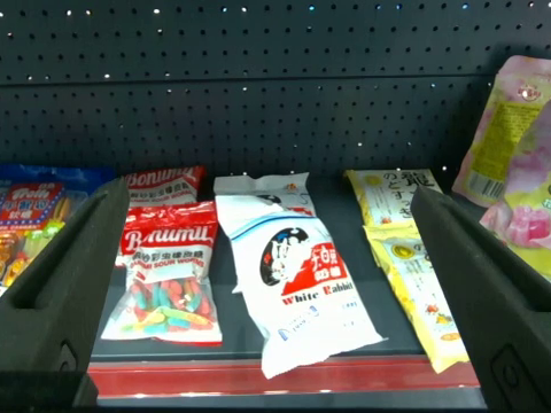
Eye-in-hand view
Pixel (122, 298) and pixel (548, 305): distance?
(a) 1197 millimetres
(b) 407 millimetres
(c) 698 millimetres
b
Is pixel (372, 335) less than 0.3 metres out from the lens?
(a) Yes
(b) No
b
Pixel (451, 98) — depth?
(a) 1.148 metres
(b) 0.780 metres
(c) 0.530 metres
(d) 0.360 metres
c
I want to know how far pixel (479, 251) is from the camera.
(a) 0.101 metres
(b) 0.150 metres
a
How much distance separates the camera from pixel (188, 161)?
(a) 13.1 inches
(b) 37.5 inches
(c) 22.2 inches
c
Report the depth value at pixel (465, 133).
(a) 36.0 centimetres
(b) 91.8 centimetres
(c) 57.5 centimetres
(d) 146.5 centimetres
c
